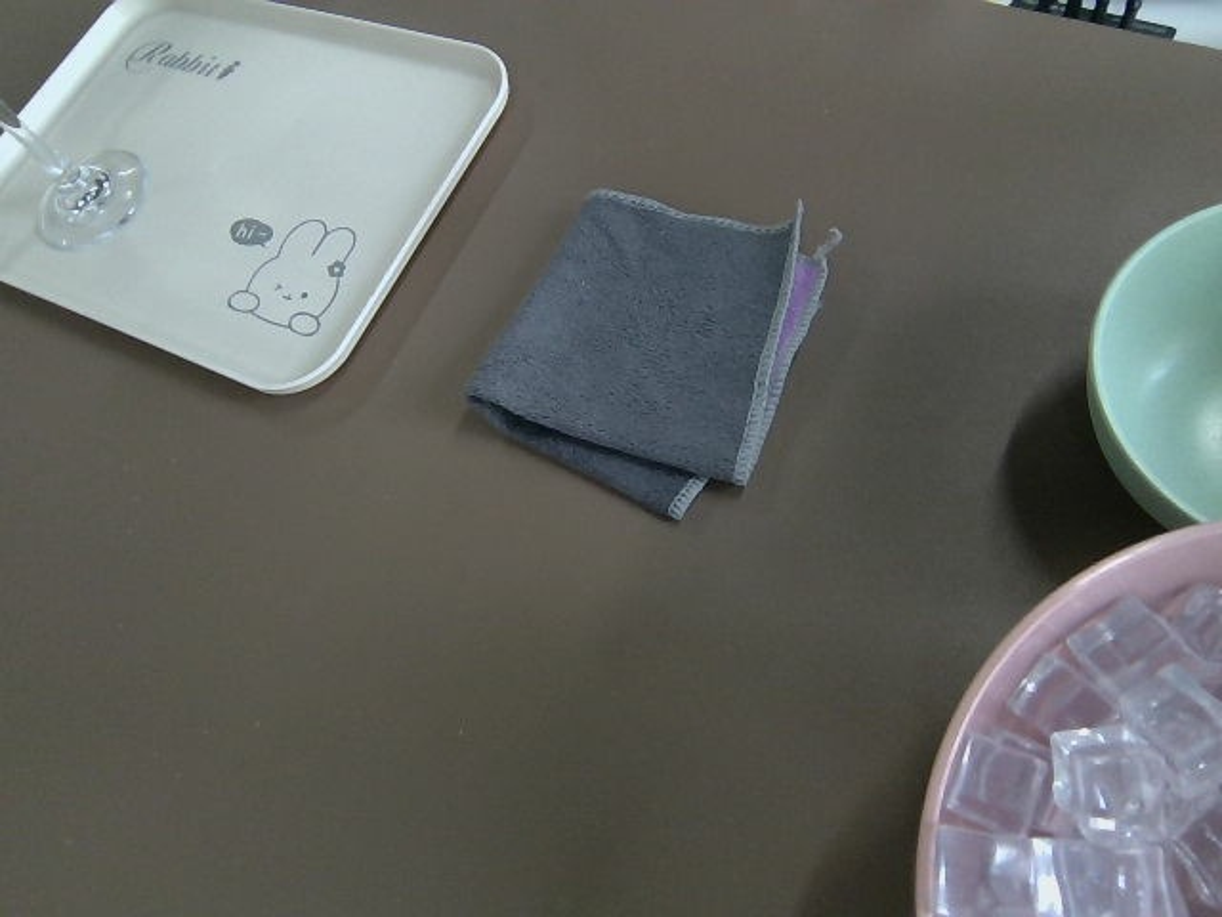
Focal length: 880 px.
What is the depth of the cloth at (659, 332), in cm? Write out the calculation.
Real size ≈ 13.4 cm
Edge pixels: (586, 474), (719, 218)
Size in pixels = √((719 - 586)² + (474 - 218)²) = 288 px
Distance from the camera = focal length × real size / size in pixels = 880 × 13.4 / 288 = 40.9 cm
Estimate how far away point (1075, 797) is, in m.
0.227
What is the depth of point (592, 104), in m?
0.457
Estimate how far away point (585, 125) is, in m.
0.452
